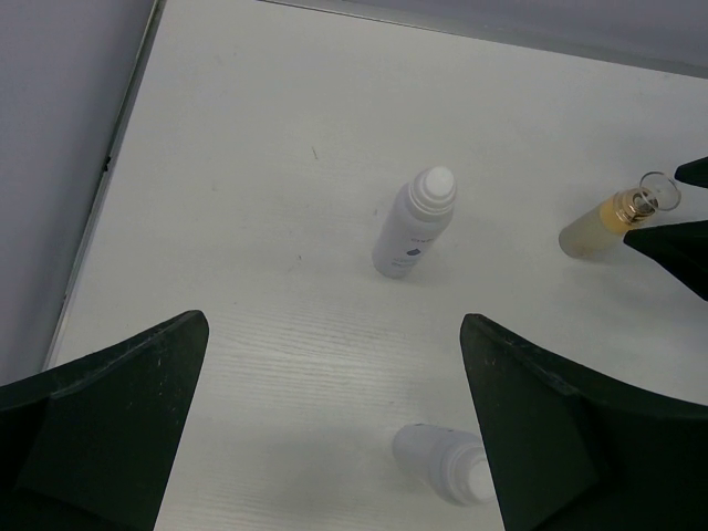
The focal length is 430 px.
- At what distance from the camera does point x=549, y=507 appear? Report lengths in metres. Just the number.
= 0.088
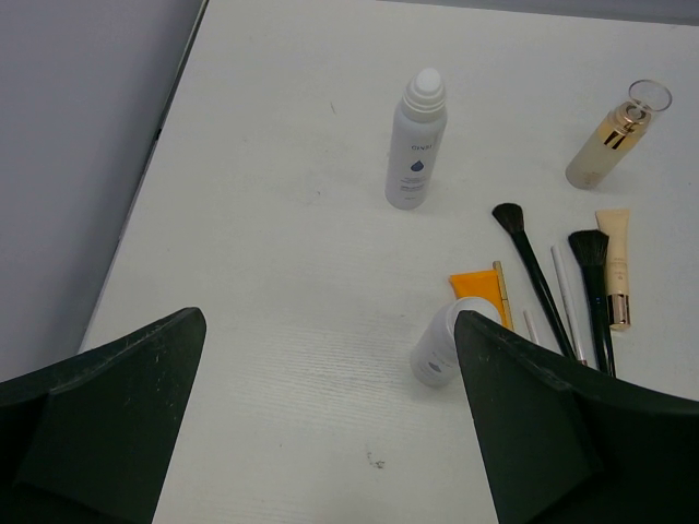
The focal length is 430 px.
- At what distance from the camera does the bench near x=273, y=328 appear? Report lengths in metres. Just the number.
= 0.394
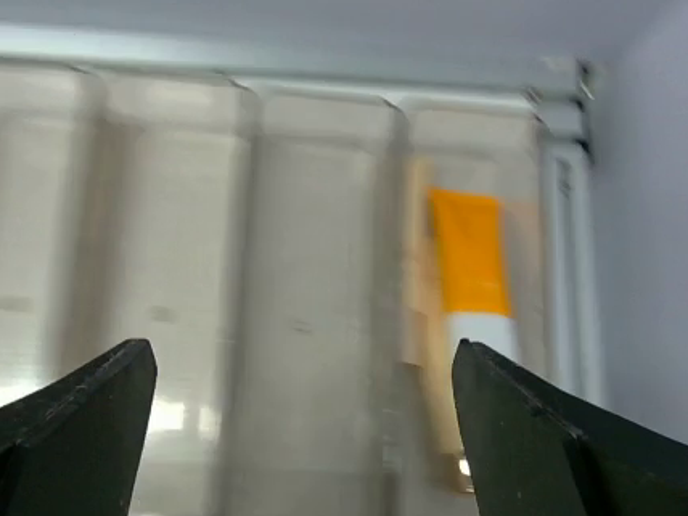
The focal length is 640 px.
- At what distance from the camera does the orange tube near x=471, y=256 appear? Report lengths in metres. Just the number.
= 0.354
